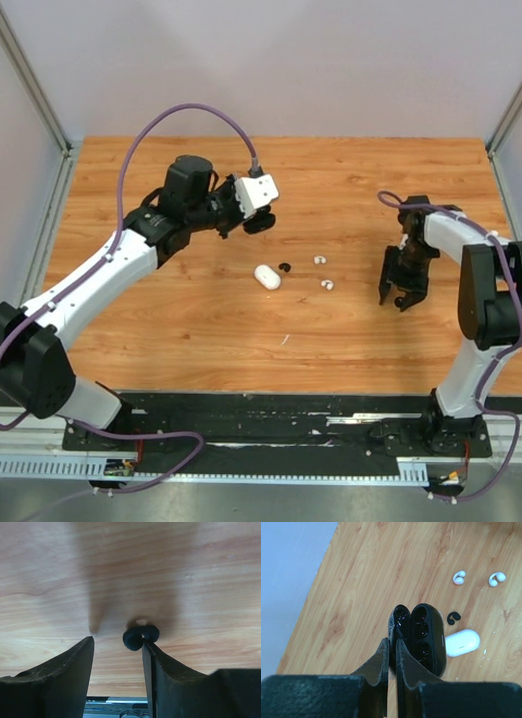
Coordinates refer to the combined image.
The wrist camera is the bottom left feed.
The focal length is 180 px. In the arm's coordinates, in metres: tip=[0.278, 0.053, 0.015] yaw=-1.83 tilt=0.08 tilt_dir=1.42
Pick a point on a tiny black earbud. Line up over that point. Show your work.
Tiny black earbud: at (140, 636)
Going straight down, the gripper lands at: (117, 636)
Offset right in the image ≈ 0.019 m
Offset up in the image ≈ 0.011 m
Image right, in the arm's axes = (cos(yaw), sin(yaw)) = (cos(-1.83), sin(-1.83)) = (-0.256, -0.967)
Image up, in the arm's axes = (-sin(yaw), cos(yaw)) = (0.967, -0.256)
Move = offset right * image right + offset up * image up = 0.019 * (-0.256, -0.967) + 0.011 * (0.967, -0.256) = (0.006, -0.021) m
New position = tip + move = (0.278, 0.053) + (0.006, -0.021) = (0.284, 0.032) m
Length of the move = sqrt(0.006^2 + (-0.021)^2) = 0.022 m
Lined up already (within 0.02 m)? 0.022 >= 0.02, so no
